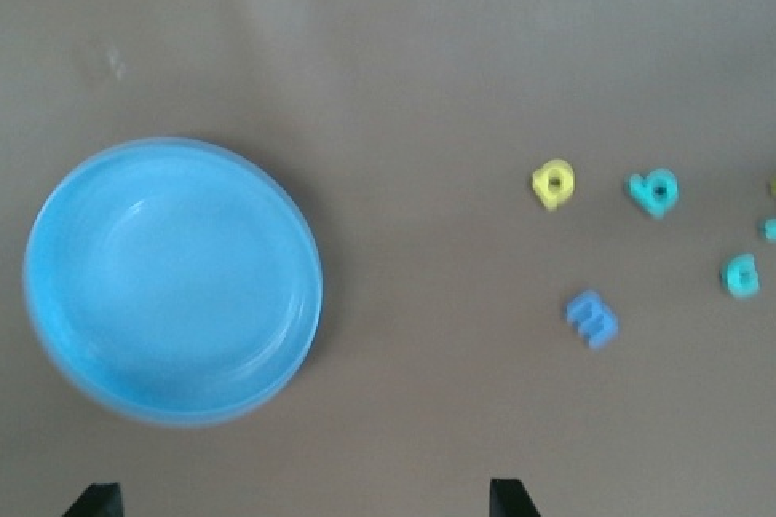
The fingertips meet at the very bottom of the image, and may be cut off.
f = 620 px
Input: how far ahead along the gripper direction is the blue plate located at 174,272
A rough figure will do. Answer in a sentence.
Output: Moving straight along its axis, the tool tip reaches the level of the blue plate located at 174,272 after 0.27 m.
Input: The blue plate located at 174,272 is the target. How far do I shift sideways and vertically to align? A rough figure will do. Answer in a sentence.
Output: To center the blue plate located at 174,272 on the tool axis, the gripper moves 0.11 m to the left and 0.03 m up.
